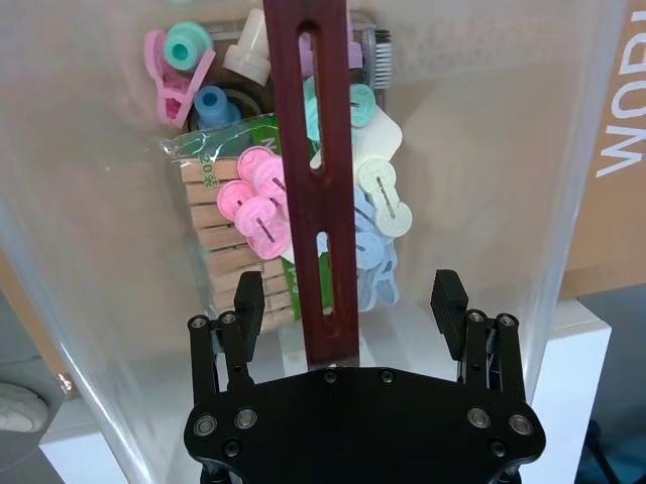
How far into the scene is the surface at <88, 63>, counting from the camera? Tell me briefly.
The surface at <88, 63> sits about 23.2 cm away.
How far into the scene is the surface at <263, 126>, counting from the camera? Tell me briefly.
The surface at <263, 126> sits about 23.7 cm away.
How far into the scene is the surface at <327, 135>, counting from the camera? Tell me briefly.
The surface at <327, 135> sits about 10.5 cm away.
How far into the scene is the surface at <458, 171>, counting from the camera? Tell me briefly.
The surface at <458, 171> sits about 30.2 cm away.
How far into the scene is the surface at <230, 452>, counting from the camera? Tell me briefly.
The surface at <230, 452> sits about 10.4 cm away.
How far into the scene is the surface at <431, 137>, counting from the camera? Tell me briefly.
The surface at <431, 137> sits about 28.6 cm away.
